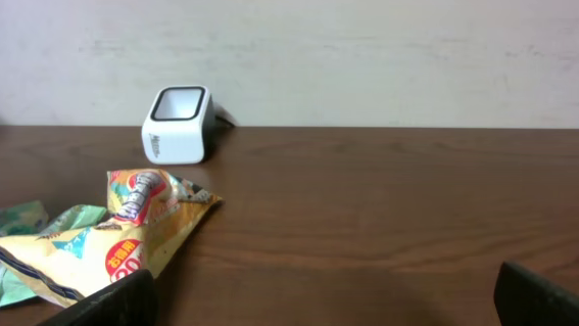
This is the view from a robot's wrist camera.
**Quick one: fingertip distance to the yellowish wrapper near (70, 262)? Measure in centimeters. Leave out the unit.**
21.8

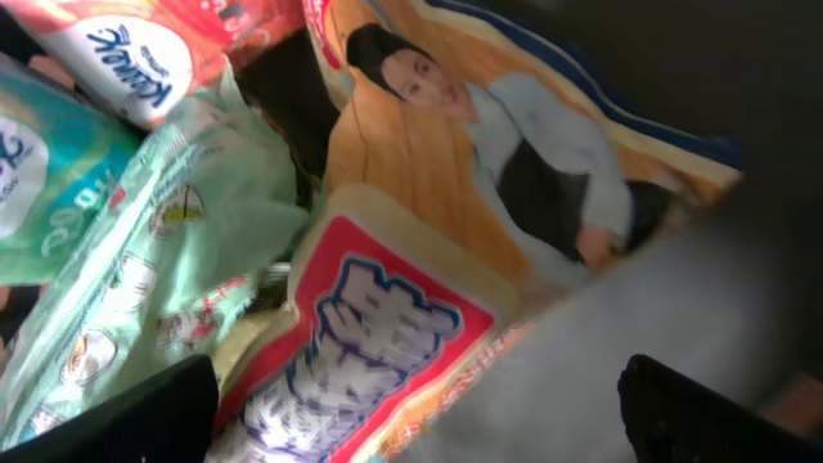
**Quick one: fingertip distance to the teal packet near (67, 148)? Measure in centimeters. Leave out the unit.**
10.1

